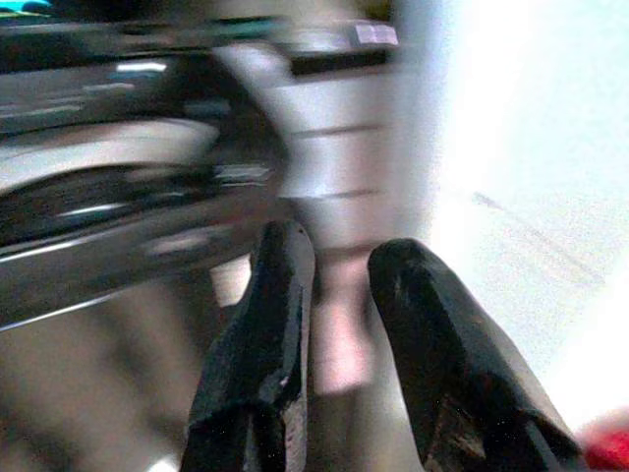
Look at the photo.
the surface at [444, 315] camera depth - 7 cm.
straight-line distance the surface at [454, 444] to the surface at [444, 315] - 2 cm.
lens-to-surface at [454, 444] distance - 6 cm.
the surface at [405, 383] distance from viewpoint - 8 cm.
the surface at [543, 401] distance to camera - 6 cm.
